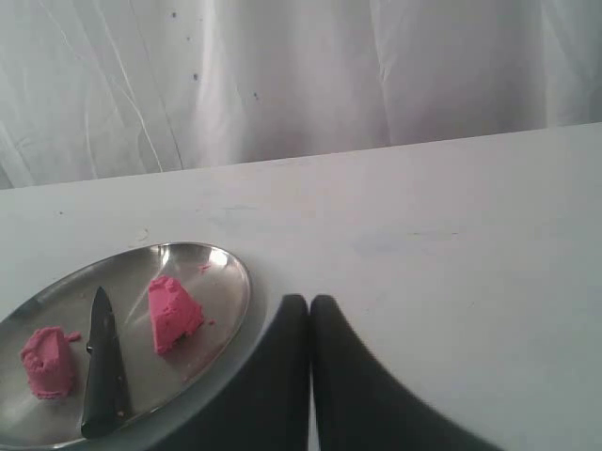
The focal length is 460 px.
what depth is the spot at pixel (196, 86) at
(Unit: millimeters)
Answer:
777
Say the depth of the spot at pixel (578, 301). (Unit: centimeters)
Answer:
35.4
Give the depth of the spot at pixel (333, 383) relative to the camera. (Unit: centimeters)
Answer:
7.3
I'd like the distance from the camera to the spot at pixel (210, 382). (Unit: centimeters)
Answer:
35.0
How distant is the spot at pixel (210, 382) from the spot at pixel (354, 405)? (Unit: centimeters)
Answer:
31.4
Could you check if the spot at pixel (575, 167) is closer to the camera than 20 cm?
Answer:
nope
